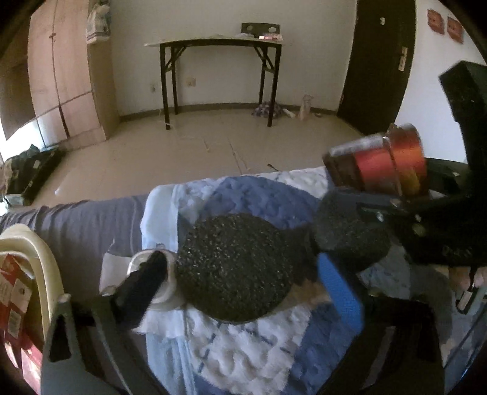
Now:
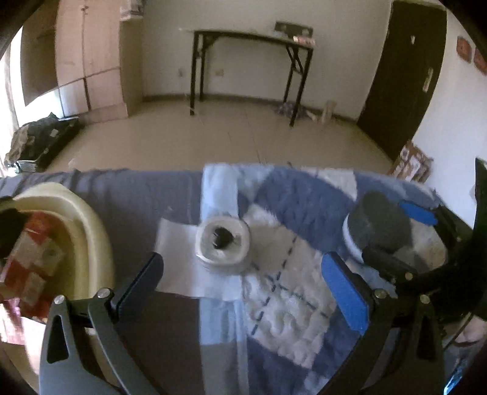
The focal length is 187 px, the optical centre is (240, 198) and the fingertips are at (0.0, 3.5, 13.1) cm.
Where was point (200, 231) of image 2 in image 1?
[130, 266]
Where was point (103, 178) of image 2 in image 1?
[62, 213]
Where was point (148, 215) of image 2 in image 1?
[96, 250]
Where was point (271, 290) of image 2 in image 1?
[216, 326]
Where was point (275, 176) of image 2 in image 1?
[223, 189]
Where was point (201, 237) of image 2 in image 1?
[128, 273]
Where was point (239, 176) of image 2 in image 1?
[181, 197]
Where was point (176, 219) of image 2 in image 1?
[119, 251]
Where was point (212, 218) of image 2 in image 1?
[141, 251]
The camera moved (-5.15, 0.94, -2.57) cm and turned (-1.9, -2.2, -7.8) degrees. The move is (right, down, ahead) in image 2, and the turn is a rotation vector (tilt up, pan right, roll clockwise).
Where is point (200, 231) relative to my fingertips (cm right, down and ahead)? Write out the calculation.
In image 1: (130, 266)
Lens distortion: too large to triangulate
Depth by eye ~ 14.1 cm
Right of the camera = (x - centre x) * depth / focal length = (200 - 240) * 14.1 / 187 = -3.0 cm
Down from the camera = (y - centre y) * depth / focal length = (231 - 198) * 14.1 / 187 = 2.5 cm
From the fingertips = (right, down, depth) - fingertips = (-3.0, 2.5, 14.1) - (0.0, 3.5, 13.1) = (-3.0, -1.0, 1.0) cm
Between the fingers? maybe
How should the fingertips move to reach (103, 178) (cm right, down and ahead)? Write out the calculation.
In image 1: (62, 213)
Lens distortion: too large to triangulate
Depth by eye ~ 19.4 cm
Right of the camera ~ -17.8 cm
Down from the camera ~ -2.6 cm
From the fingertips = (right, down, depth) - fingertips = (-17.8, -2.6, 19.4) - (0.0, 3.5, 13.1) = (-17.8, -6.1, 6.3) cm
Between the fingers? no
